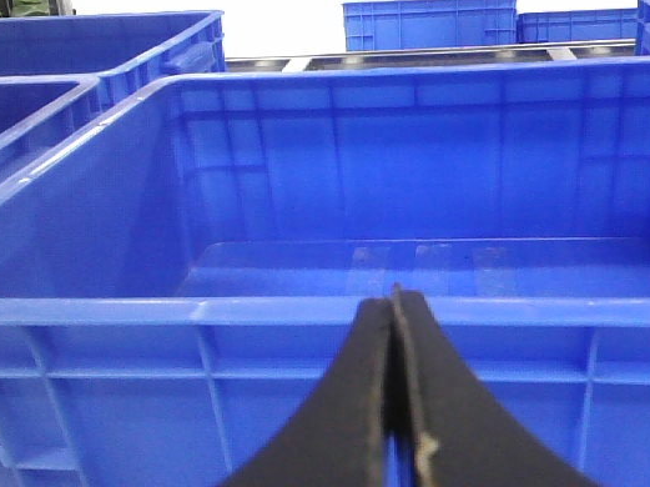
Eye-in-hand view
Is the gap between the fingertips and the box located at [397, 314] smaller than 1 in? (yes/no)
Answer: Yes.
